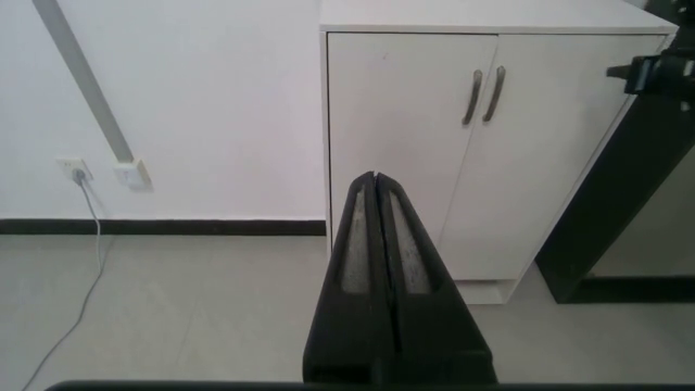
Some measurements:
Give me the range from the camera to the spot at pixel x=533, y=117. Measure in centimeters. Format: JSON
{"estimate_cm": 64.2}

Which has the larger distance to the camera, the spot at pixel x=228, y=17 or the spot at pixel x=211, y=302? Format: JSON
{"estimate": "spot at pixel x=211, y=302"}

closer to camera: the spot at pixel x=131, y=60 or the spot at pixel x=545, y=370? Format: JSON
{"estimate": "spot at pixel x=131, y=60"}

Less than 200 cm between the lens and the spot at pixel x=161, y=137? Format: JSON
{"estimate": true}

What's the distance to the spot at pixel x=637, y=373 from the camera position, in centimeters? Format: JSON
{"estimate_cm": 99.6}

